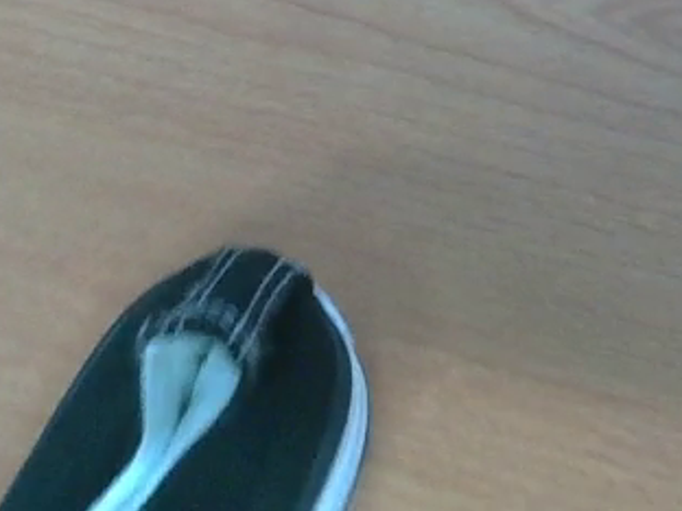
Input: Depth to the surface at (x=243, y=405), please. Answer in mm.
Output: 160 mm
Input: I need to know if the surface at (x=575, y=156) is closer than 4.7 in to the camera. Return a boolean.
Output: False
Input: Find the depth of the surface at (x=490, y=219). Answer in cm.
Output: 20.4 cm
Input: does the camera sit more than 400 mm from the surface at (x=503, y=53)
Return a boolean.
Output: False
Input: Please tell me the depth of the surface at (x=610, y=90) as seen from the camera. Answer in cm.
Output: 20.9 cm
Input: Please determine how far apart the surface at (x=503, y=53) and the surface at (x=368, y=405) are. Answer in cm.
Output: 9.1 cm
